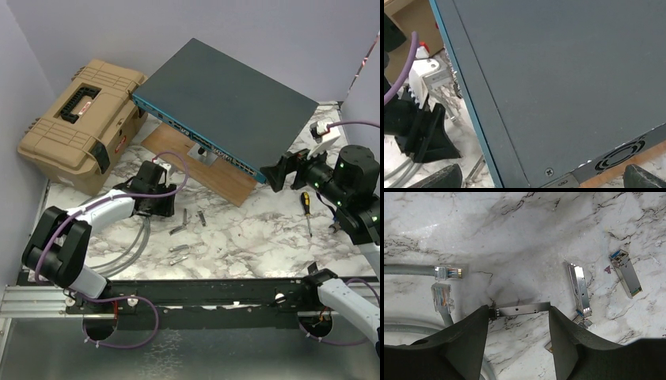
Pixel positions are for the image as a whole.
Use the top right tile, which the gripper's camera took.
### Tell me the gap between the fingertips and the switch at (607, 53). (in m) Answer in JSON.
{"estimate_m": 0.096}

